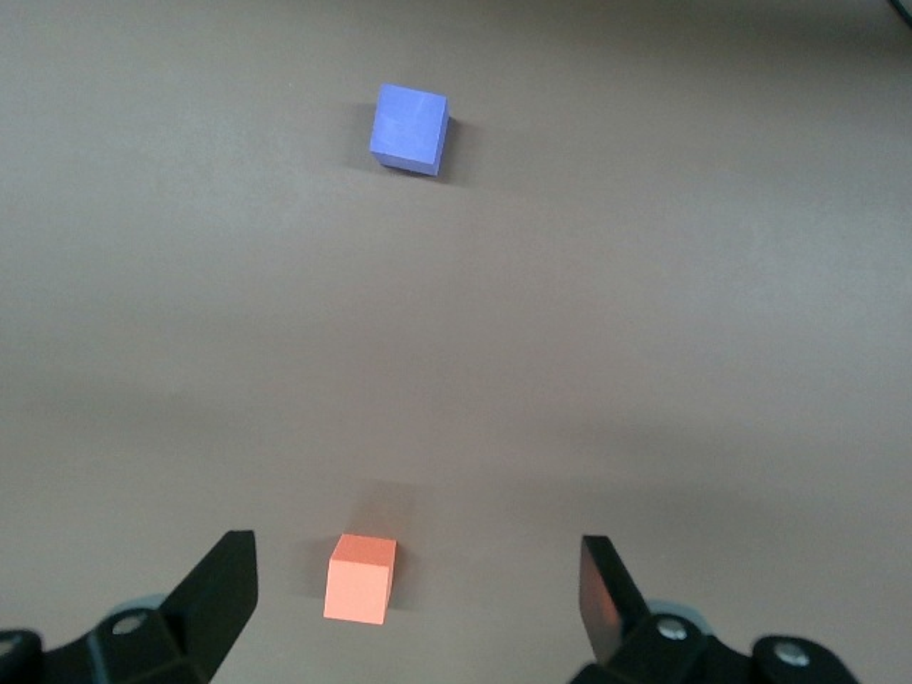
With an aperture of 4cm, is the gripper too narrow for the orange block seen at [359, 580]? yes
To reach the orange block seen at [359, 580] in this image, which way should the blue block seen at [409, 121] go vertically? down
